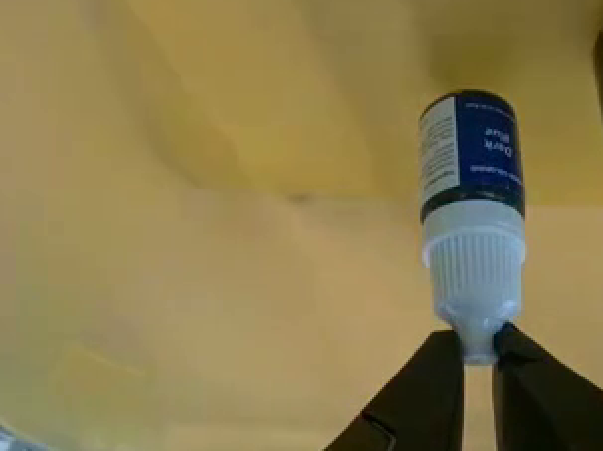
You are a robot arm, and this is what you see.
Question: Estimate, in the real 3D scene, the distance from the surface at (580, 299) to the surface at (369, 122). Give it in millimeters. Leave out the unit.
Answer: 84

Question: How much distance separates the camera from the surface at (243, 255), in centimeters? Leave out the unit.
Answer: 18.5

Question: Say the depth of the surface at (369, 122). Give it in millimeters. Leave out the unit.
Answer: 141

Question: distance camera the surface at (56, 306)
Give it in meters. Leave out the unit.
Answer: 0.216

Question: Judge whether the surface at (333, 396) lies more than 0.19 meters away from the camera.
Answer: Yes

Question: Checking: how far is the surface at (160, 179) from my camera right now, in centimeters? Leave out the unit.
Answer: 16.7

